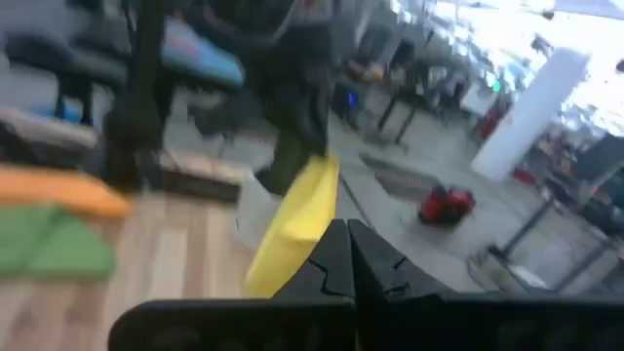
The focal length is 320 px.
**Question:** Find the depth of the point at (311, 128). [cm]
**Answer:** 29.8 cm, roughly.

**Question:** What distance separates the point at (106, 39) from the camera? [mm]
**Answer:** About 947 mm.

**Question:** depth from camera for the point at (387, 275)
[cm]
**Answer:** 6.7 cm or so.

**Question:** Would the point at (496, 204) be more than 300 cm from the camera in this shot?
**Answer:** yes

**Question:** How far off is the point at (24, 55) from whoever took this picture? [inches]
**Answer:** Approximately 29.4 in.

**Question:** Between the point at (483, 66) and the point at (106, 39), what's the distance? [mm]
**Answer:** ~5361 mm

